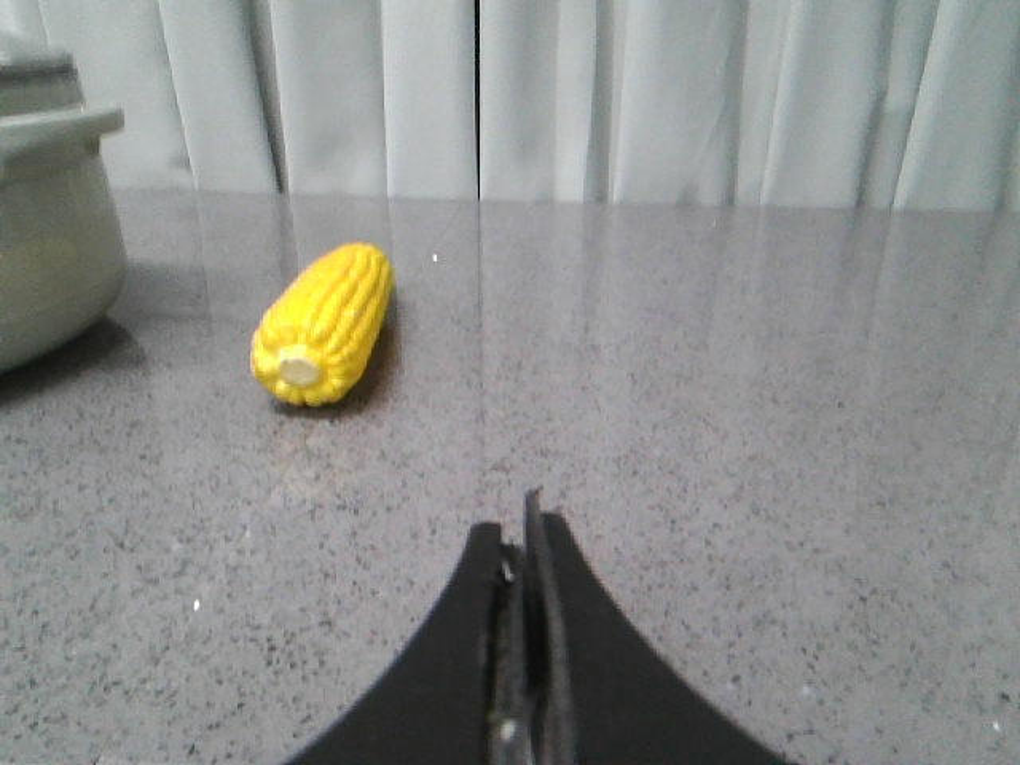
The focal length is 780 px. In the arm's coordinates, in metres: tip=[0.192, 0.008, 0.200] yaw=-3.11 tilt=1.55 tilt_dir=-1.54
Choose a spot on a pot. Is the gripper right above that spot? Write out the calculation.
Pot: at (61, 246)
Going straight down, the gripper lands: below the image
Gap right in the image ≈ -0.215 m
Gap up in the image ≈ 0.271 m
Image right, in the arm's axes = (cos(yaw), sin(yaw)) = (cos(-3.11), sin(-3.11)) = (-1.000, -0.032)
Image up, in the arm's axes = (-sin(yaw), cos(yaw)) = (0.032, -1.000)
Move = gap right * image right + gap up * image up = -0.215 * (-1.000, -0.032) + 0.271 * (0.032, -1.000) = (0.224, -0.264) m
Target = tip + move = (0.192, 0.008) + (0.224, -0.264) = (0.416, -0.256) m
Length of the move = sqrt(0.224^2 + (-0.264)^2) = 0.346 m
Lined up (within 0.02 m)? 0.346 >= 0.02, so no
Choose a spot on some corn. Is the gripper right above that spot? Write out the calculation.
Corn: at (313, 341)
Going straight down, the gripper lands: below the image
Gap right in the image ≈ -0.088 m
Gap up in the image ≈ 0.221 m
Image right, in the arm's axes = (cos(yaw), sin(yaw)) = (cos(-3.11), sin(-3.11)) = (-1.000, -0.032)
Image up, in the arm's axes = (-sin(yaw), cos(yaw)) = (0.032, -1.000)
Move = gap right * image right + gap up * image up = -0.088 * (-1.000, -0.032) + 0.221 * (0.032, -1.000) = (0.095, -0.218) m
Target = tip + move = (0.192, 0.008) + (0.095, -0.218) = (0.287, -0.210) m
Length of the move = sqrt(0.095^2 + (-0.218)^2) = 0.238 m
Lined up (within 0.02 m)? 0.238 >= 0.02, so no
